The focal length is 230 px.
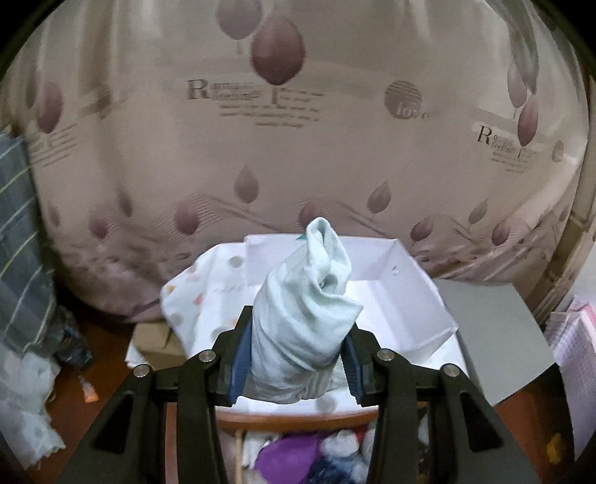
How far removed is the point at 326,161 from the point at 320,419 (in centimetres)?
45.3

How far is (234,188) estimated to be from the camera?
18.59 inches

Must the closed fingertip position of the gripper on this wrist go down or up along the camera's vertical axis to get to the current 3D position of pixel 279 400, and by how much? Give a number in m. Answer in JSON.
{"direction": "down", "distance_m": 0.048}

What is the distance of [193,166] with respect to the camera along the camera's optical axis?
1.371 feet

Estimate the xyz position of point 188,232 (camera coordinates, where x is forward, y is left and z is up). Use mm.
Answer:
(512, 263, 51)

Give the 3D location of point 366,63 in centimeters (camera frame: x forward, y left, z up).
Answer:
(28.4, -12.1, 33.1)

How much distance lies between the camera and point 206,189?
46.1cm

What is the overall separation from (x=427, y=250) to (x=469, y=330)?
0.269 m

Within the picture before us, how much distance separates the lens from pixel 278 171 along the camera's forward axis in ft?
1.473

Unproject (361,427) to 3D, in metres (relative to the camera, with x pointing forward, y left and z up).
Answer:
(0.369, -0.136, -0.369)

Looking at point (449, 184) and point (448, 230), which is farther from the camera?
point (448, 230)

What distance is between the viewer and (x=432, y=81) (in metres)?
0.287

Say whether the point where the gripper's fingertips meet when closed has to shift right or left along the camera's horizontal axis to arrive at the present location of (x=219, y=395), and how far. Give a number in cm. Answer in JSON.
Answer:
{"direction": "left", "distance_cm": 2.5}

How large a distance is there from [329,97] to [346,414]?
0.512 m

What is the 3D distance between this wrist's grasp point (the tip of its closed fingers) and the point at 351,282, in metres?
0.372

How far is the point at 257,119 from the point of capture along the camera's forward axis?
1.207 ft

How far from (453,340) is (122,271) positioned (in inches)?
35.04

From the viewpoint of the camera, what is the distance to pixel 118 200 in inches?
16.03

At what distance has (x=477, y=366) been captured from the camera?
1.156 feet

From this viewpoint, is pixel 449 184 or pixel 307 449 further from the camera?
pixel 449 184

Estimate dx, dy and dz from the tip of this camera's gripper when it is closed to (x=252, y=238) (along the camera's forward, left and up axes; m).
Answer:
(0.249, 0.074, 0.059)

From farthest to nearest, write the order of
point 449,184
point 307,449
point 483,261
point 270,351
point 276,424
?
1. point 483,261
2. point 449,184
3. point 307,449
4. point 276,424
5. point 270,351

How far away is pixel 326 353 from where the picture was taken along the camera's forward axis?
0.092m

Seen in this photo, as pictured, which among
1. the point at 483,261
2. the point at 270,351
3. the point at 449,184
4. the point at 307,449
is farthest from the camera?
the point at 483,261

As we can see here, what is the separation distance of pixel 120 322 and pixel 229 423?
0.658m

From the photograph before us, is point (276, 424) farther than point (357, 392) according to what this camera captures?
Yes

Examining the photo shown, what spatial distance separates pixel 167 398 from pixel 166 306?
0.509 meters
